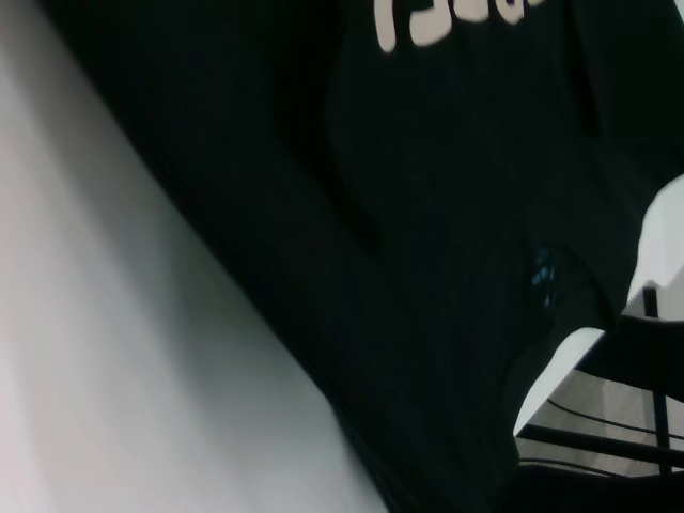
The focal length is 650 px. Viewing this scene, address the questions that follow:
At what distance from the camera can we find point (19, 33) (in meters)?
0.156

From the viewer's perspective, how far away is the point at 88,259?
169 mm
